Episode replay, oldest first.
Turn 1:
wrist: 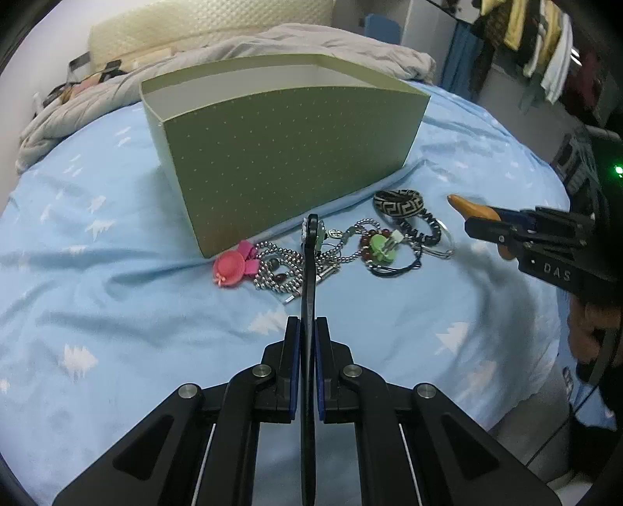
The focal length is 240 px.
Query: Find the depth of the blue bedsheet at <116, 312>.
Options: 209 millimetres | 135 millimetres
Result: 135 millimetres
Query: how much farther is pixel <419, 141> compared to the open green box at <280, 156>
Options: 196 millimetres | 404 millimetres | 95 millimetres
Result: 196 millimetres
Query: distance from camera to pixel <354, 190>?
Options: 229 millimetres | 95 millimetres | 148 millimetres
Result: 229 millimetres
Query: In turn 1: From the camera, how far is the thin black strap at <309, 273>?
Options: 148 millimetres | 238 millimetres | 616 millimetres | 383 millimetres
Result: 148 millimetres
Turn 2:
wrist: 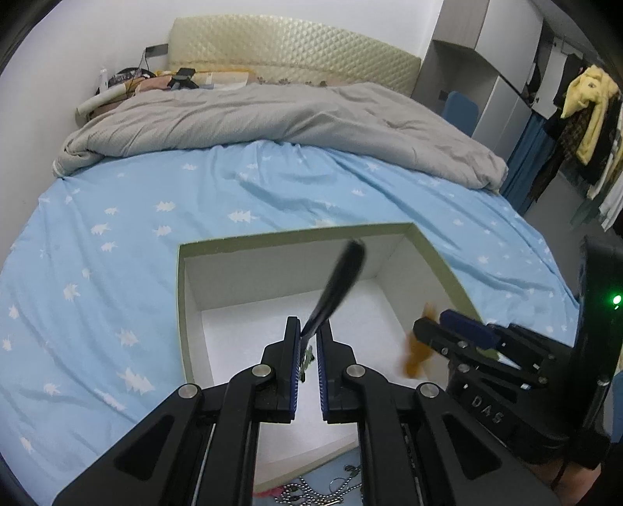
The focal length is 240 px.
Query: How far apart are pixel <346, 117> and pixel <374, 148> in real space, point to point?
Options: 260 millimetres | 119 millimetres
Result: 119 millimetres
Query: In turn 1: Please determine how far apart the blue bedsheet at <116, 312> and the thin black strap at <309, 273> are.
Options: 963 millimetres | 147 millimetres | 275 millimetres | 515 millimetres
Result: 147 millimetres
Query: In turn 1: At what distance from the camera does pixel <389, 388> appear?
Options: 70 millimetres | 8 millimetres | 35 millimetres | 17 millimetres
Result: 70 millimetres
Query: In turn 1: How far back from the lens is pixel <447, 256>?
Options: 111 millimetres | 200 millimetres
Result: 200 millimetres
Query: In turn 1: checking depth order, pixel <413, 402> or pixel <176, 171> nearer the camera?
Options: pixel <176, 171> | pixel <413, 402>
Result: pixel <413, 402>
